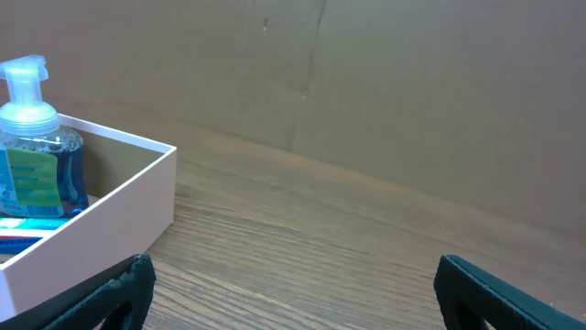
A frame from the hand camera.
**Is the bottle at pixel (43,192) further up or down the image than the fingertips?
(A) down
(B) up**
(B)

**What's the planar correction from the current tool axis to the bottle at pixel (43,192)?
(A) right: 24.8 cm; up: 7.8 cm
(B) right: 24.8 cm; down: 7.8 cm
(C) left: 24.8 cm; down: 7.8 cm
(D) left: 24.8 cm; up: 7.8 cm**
(C)

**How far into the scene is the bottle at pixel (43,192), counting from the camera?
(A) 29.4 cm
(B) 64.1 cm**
(A)

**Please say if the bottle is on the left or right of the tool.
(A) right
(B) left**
(B)

